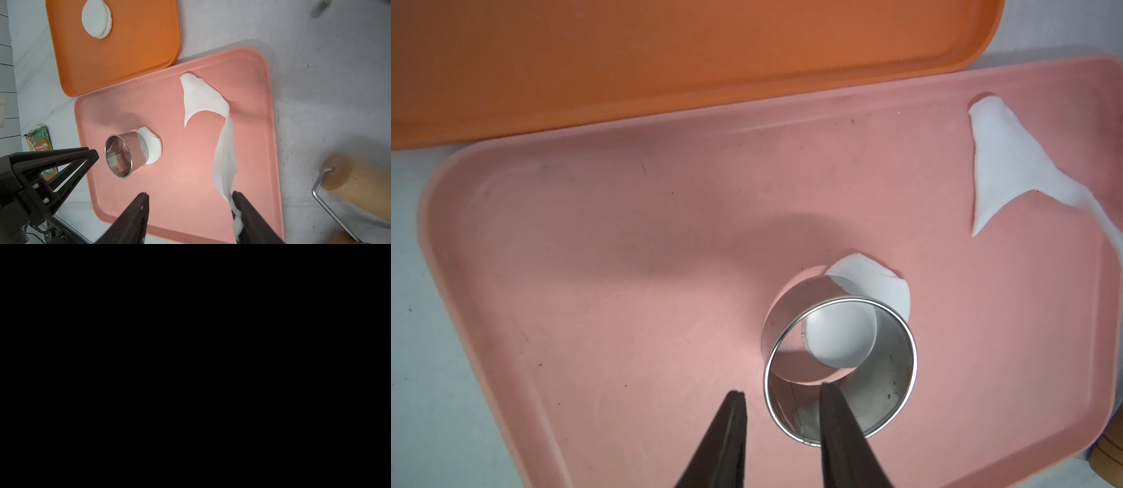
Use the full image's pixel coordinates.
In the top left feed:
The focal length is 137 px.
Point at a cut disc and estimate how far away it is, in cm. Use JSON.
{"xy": [153, 147], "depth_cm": 24.2}
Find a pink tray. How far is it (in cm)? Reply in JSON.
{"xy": [179, 169], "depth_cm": 23.0}
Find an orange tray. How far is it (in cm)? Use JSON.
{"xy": [137, 42], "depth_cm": 23.5}
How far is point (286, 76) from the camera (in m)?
0.161
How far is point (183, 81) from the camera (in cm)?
21.0
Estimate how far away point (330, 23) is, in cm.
14.2
